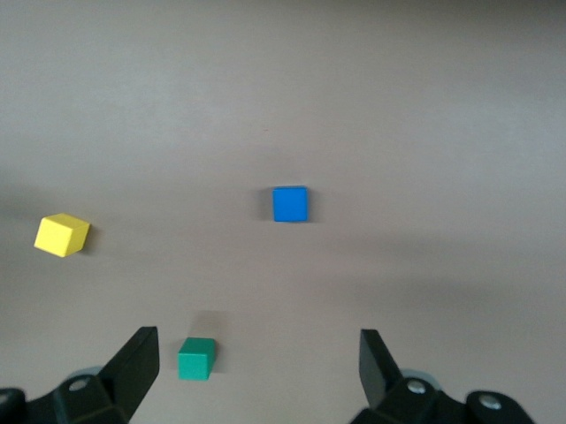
Prompt: side-to-side offset of the royal blue matte cube at <289, 199> from fingertips
Answer in centimetres. Tell me briefly.
Response: Maybe 2.1 centimeters right.

Prompt: distance camera the royal blue matte cube at <289, 199>
Answer in centimetres. Tell me briefly.
Response: Looks like 50.7 centimeters.

Prompt: Camera frame question: should the TCP go up or down to point at the royal blue matte cube at <289, 199>? Answer in a sentence.
Response: I'd say up.

